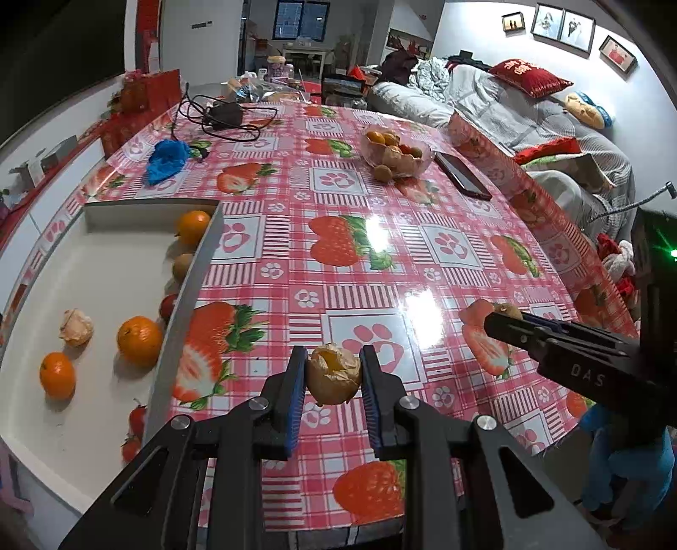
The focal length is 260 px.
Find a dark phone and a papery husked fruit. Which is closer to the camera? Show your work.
Dark phone: pixel (463, 175), depth ≈ 41.8 cm
Papery husked fruit: pixel (333, 375), depth ≈ 9.7 cm
Compare the depths: 9.7 < 41.8
Answer: papery husked fruit
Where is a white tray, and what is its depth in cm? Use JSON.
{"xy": [193, 287], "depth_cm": 17.9}
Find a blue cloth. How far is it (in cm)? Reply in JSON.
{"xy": [167, 156], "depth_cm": 31.4}
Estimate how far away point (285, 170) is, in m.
0.33
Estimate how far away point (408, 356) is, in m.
0.19
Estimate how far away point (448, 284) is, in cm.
24.6
